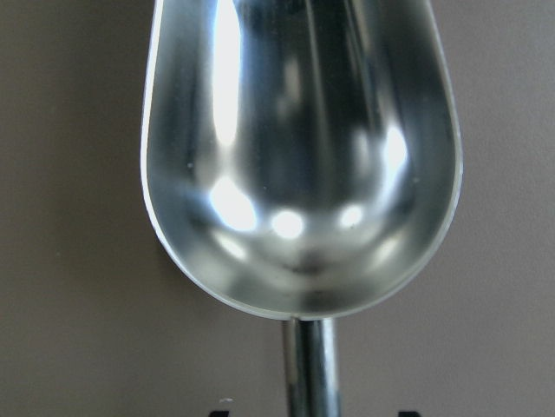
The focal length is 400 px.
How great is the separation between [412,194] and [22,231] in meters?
0.159

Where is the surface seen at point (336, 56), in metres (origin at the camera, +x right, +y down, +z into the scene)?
(0.020, -0.054, 0.142)

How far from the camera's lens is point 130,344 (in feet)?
0.587

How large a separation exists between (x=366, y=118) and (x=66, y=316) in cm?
15.2

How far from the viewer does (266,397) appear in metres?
0.184

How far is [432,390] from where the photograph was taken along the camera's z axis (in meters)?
0.183

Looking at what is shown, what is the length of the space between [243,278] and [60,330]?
0.100 meters

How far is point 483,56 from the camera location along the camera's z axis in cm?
15.7

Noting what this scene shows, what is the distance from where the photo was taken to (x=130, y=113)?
0.161m

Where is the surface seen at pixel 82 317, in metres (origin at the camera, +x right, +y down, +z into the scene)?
(-0.086, 0.049, 0.177)

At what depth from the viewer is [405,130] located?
0.475 feet

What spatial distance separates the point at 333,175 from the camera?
0.483 ft

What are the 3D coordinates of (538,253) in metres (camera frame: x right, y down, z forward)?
(0.112, 0.020, 0.172)

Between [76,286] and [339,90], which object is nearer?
[339,90]

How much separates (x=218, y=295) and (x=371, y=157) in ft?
0.238

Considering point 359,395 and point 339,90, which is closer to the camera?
point 339,90

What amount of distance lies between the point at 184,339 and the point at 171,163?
0.084 meters

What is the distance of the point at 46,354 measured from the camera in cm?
18.0

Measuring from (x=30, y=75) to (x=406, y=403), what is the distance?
21.4 centimetres

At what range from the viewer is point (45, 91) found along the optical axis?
0.522ft
